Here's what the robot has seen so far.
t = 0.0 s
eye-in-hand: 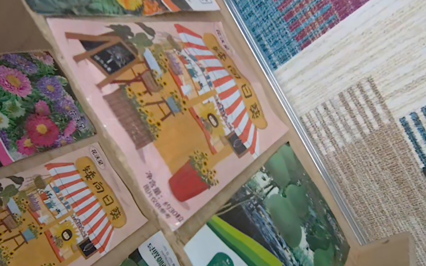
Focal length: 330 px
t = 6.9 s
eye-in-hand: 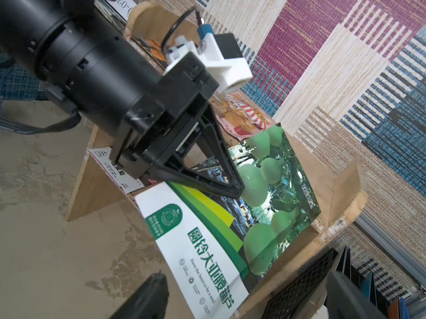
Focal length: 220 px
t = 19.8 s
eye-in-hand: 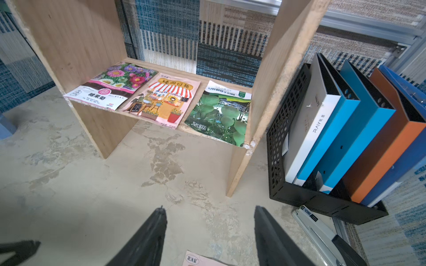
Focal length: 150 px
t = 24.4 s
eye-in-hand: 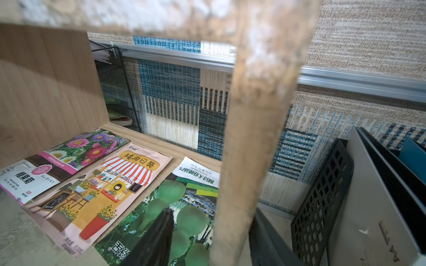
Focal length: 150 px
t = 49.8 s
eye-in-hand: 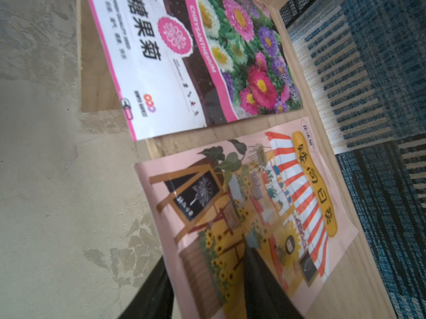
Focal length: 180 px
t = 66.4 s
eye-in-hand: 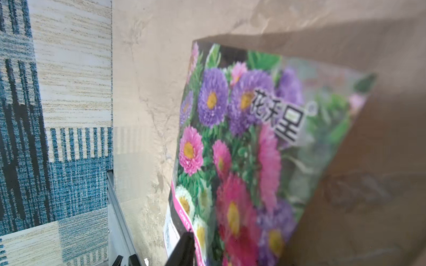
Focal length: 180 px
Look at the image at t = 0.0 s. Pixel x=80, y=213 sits 36.4 centimeters from the camera.
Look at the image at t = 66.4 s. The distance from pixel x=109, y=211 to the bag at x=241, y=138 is 47.3 centimeters.
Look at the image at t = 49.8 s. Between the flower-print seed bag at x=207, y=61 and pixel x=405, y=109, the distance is 31.9 centimeters.
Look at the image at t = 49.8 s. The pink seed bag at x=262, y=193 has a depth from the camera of 11.9 centimeters.
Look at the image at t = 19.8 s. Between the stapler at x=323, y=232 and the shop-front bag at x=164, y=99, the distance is 47.5 centimeters.
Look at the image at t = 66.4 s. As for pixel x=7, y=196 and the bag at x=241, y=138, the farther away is pixel x=7, y=196.
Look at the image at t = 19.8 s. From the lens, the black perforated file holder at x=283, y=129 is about 47.7 centimeters away.
